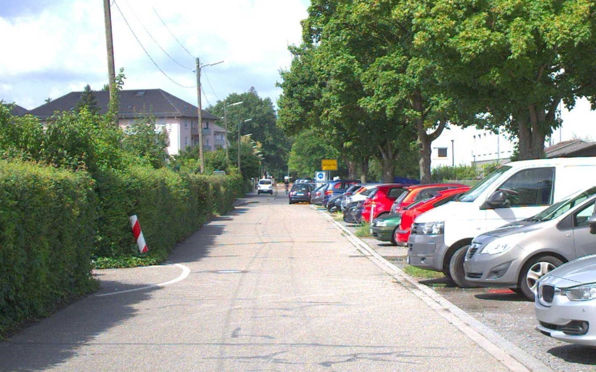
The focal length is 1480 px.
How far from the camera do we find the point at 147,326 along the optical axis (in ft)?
52.7

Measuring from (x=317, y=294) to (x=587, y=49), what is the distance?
19.9 ft

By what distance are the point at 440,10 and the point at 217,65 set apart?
165ft

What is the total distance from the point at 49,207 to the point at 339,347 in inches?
165

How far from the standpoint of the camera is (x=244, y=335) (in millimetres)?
15113

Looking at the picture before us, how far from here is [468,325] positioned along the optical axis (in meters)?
16.2

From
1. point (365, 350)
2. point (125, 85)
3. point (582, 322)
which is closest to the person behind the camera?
point (582, 322)

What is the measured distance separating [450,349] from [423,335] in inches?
50.5

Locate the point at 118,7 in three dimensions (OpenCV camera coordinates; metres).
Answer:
(-4.22, -4.18, 34.97)

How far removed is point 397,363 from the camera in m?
12.7

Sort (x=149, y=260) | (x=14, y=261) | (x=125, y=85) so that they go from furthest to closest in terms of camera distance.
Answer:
1. (x=125, y=85)
2. (x=149, y=260)
3. (x=14, y=261)

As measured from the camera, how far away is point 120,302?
19370 mm

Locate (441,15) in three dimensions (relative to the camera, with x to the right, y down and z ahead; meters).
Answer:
(2.20, -2.60, 22.81)

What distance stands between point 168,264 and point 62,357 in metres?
15.1

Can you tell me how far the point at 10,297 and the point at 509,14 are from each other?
978 centimetres

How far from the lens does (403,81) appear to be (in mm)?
39627

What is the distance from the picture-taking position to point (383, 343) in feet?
47.1

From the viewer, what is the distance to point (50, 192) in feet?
53.9

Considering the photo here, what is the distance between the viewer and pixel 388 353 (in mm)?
13480

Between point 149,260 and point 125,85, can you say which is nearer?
point 149,260

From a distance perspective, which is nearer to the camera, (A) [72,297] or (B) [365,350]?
(B) [365,350]

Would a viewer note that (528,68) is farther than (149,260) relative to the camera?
No

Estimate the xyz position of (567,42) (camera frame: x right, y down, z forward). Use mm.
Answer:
(3982, -2105, 21928)
